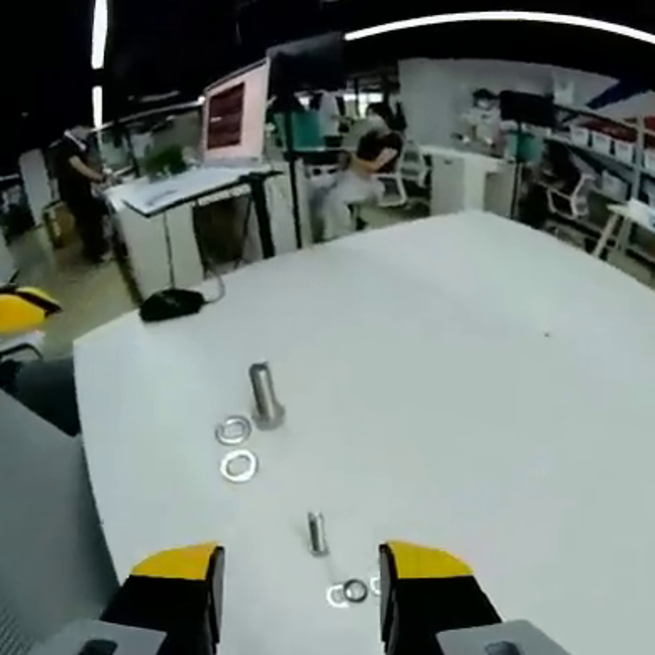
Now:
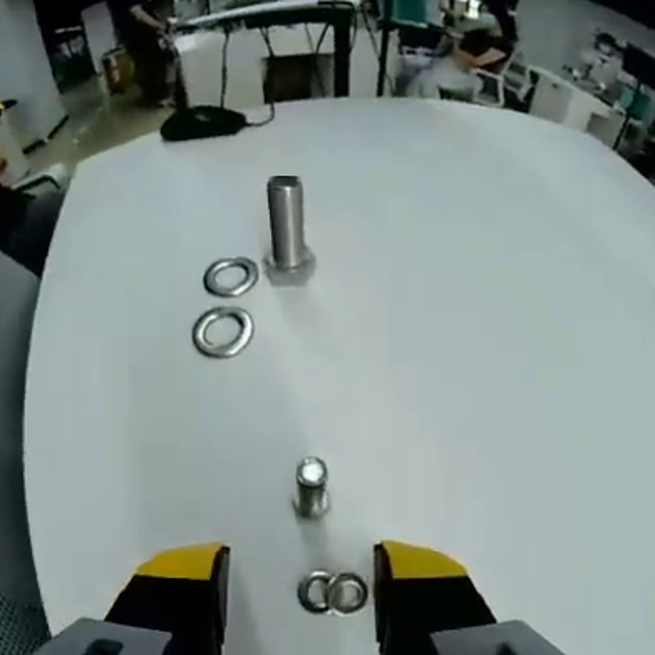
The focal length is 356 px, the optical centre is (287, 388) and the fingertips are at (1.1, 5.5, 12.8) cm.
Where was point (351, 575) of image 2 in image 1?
[356, 580]
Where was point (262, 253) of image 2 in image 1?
[250, 412]
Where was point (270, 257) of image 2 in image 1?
[256, 412]
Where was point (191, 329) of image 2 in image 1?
[216, 468]
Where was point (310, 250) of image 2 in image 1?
[282, 403]
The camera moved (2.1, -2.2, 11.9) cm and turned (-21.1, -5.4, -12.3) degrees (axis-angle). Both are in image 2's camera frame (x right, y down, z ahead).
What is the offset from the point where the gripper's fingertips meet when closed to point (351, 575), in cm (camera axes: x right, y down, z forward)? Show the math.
Match in image 1: (356, 580)
Lens distortion: too large to triangulate
Depth ≈ 13.7 cm
Right of the camera ≈ 2.8 cm
Down from the camera ≈ 8.1 cm
From the fingertips = (right, down, depth) - fingertips = (2.8, 8.1, 13.7) - (1.1, 5.5, 12.8) = (1.7, 2.6, 0.9) cm
Would the fingertips close on that exact spot? no
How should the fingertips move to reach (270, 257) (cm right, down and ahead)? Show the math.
Match in image 1: (256, 412)
Lens distortion: small
Corrected for the turn = (256, 412) rotated by (21.1, 5.4, 12.3) degrees = (299, 275)
Disparity in x = 299 - 270 = 29 px
Pixels from centre = 299 - 287 = 12 px
Depth = (focal length · move right - pixels from centre · move ahead) / disparity = (356 · 2.1 - 12 · 11.9) / 29 = (747.6 - 142.8) / 29 = 604.8 / 29 = 20.9 cm
Right of the camera ≈ -1.0 cm
Down from the camera ≈ -8.1 cm
From the fingertips = (right, down, depth) - fingertips = (-1.0, -8.1, 20.9) - (1.1, 5.5, 12.8) = (-2.1, -13.6, 8.1) cm
Would the fingertips close on that exact spot? no
